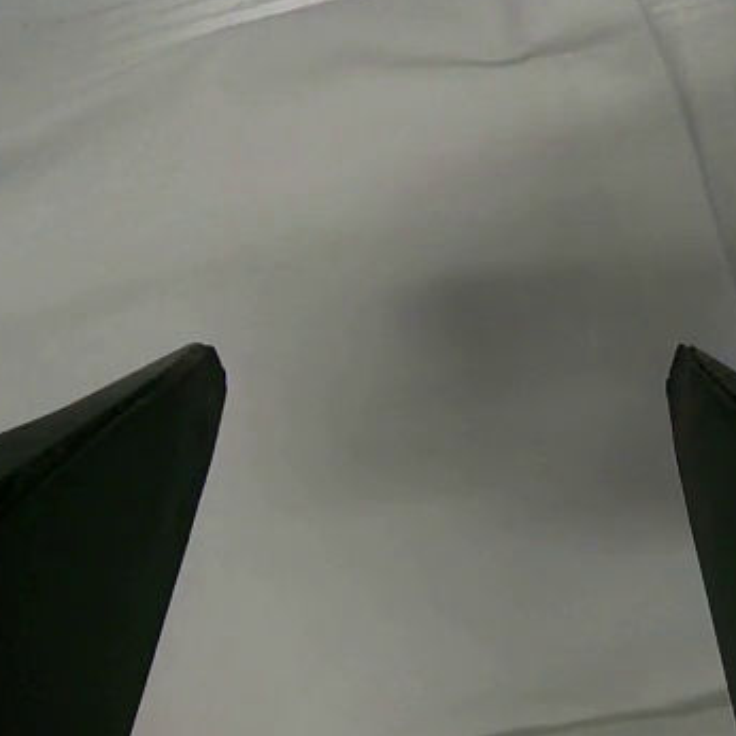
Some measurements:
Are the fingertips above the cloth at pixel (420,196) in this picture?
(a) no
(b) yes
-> (a) no
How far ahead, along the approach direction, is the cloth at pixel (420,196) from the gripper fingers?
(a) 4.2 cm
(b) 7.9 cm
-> (b) 7.9 cm
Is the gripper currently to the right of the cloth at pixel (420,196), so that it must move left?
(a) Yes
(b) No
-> (a) Yes
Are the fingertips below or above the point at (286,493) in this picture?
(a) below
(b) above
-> (b) above
